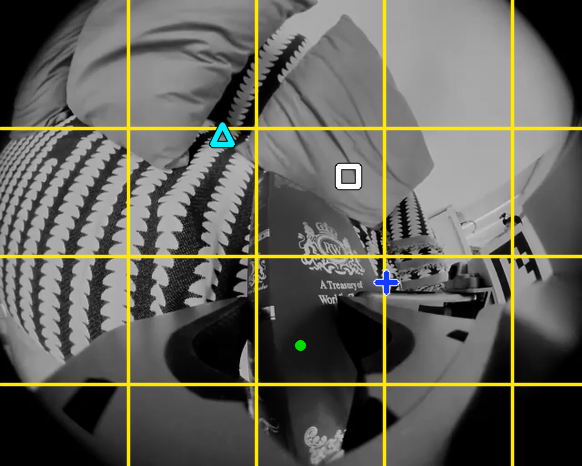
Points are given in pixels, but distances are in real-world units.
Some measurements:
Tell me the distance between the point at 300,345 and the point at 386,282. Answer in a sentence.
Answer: In the real scene, the point at 300,345 and the point at 386,282 are separated by 15.7 inches, point to point.
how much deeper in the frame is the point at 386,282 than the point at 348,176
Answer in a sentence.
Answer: The offset in depth of the point at 386,282 relative to the point at 348,176 is 2.9 inches.
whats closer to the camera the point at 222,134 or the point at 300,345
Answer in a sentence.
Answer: Between the point at 222,134 and the point at 300,345, the lens is nearest to the point at 300,345.
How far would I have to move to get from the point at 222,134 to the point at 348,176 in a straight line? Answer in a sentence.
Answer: The estimated distance from the point at 348,176 to the point at 222,134 is 11.9 inches.
